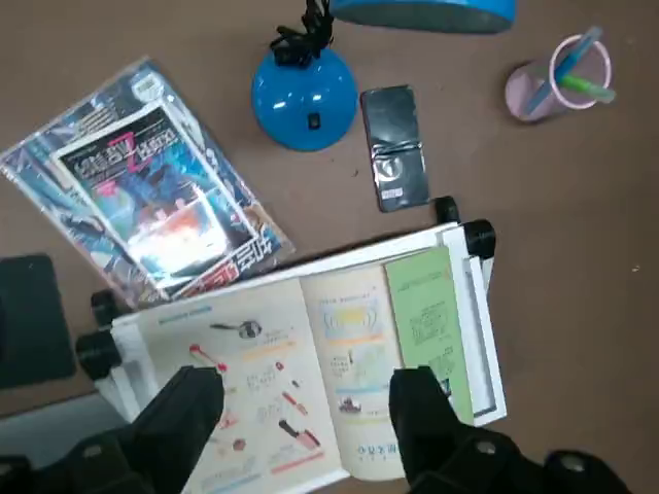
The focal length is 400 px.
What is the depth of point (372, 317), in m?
0.41
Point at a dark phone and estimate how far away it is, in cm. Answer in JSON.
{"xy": [387, 107], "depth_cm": 54.8}
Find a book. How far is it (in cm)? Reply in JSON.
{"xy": [125, 172], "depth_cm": 46.7}
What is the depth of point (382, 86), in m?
0.55
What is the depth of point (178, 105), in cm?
49.0
